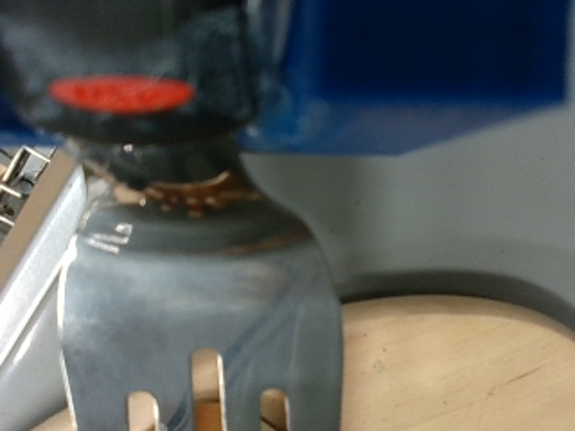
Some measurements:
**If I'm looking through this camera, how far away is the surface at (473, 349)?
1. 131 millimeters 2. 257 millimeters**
1.

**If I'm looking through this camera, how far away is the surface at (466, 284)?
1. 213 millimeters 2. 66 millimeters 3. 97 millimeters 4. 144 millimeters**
4.

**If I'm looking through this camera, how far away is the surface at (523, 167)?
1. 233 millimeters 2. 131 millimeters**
2.

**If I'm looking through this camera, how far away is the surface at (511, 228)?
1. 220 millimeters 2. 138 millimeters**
2.

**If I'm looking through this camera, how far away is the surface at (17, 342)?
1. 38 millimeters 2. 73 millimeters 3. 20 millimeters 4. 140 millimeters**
4.

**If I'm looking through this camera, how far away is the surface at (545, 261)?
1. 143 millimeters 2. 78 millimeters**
1.

